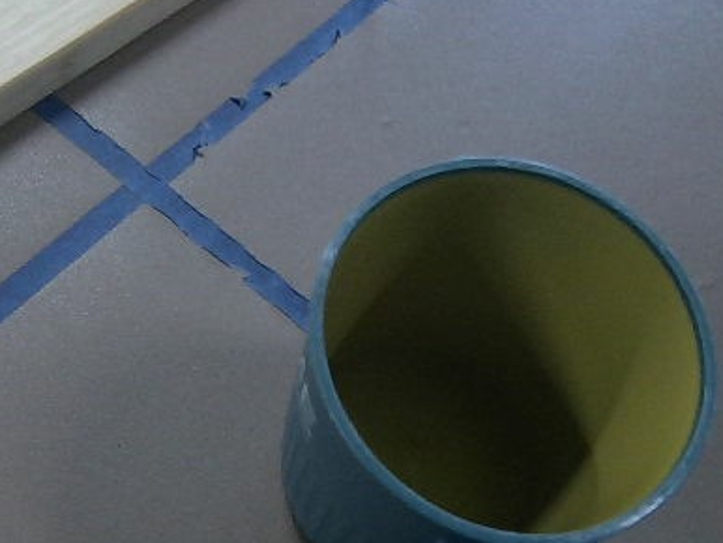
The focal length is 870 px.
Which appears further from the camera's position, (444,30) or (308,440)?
(444,30)

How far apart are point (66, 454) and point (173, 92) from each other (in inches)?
5.22

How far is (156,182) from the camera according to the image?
0.287m

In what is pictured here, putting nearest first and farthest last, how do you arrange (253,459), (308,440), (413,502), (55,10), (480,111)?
(413,502) → (308,440) → (253,459) → (55,10) → (480,111)

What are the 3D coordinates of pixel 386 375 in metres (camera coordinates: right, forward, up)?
(0.008, 0.265, -0.032)

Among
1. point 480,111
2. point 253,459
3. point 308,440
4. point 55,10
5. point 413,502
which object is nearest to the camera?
point 413,502

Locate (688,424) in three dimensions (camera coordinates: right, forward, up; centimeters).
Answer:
(6.6, 17.8, -3.1)

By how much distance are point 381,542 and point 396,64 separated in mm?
198

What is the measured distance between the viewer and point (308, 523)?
227 millimetres

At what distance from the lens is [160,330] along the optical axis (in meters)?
0.261

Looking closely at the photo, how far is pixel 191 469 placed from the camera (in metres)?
0.243

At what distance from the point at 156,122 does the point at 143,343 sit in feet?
0.270

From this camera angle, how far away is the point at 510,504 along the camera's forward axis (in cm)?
25.2

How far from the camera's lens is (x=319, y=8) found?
337 mm

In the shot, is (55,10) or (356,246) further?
(55,10)

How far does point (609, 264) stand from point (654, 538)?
0.103 metres

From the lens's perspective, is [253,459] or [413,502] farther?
[253,459]

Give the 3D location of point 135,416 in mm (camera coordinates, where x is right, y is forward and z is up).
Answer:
(-65, 247, -42)

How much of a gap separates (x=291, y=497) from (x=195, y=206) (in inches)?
4.06

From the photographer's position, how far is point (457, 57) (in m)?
0.337

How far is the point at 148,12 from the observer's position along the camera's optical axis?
1.020 ft

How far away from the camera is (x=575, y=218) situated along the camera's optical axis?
19.9 centimetres

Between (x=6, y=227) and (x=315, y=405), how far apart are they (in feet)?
0.478
